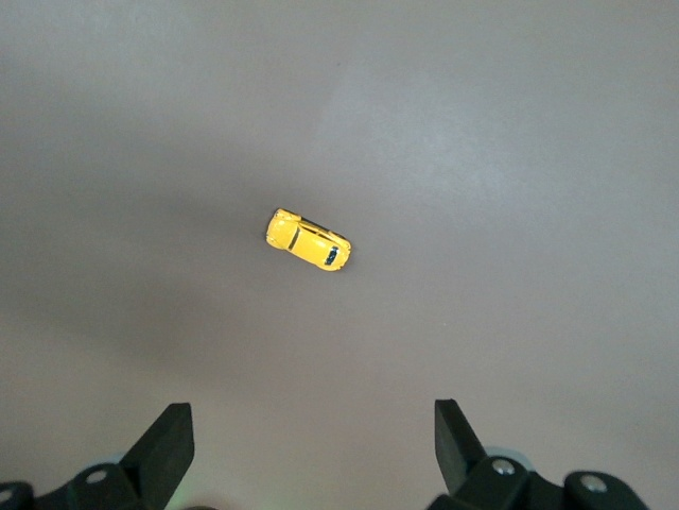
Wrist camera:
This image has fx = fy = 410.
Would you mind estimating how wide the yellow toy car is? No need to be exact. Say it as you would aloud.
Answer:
Five centimetres
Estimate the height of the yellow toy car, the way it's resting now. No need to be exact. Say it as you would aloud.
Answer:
Four centimetres
